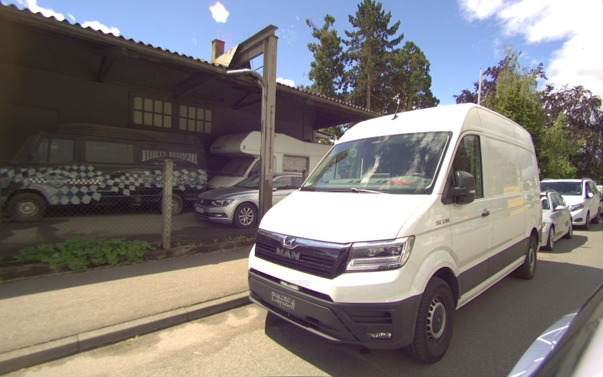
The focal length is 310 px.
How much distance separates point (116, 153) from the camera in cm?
847

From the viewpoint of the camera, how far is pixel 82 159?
7.93 meters

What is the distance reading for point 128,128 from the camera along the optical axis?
883 cm

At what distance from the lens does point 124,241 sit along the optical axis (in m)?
5.99

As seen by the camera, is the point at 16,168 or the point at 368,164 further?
the point at 16,168

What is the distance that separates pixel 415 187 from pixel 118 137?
27.1 feet

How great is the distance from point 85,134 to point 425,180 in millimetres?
8386

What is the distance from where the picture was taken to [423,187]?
2848mm

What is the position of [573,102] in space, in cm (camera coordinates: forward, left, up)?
(3687, -3259, 939)

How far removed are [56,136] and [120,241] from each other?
12.4 ft

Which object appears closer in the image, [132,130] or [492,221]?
[492,221]

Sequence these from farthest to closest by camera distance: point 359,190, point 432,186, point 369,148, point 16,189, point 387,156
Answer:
point 16,189
point 369,148
point 387,156
point 359,190
point 432,186

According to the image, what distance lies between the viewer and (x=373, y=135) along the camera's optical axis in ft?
13.0

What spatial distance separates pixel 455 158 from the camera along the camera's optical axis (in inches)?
142

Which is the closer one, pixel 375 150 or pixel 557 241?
pixel 375 150

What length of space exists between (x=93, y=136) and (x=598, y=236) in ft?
49.1

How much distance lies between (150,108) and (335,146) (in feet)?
30.5

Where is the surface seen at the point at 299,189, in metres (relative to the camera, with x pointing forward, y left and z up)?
(4.14, -0.02, -0.06)

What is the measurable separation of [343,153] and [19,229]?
6969mm

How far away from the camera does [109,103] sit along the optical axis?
34.4ft

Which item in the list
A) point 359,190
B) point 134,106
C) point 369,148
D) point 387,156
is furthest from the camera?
point 134,106

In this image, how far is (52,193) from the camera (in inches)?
298

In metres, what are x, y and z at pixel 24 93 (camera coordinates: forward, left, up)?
(9.08, 7.96, 2.56)
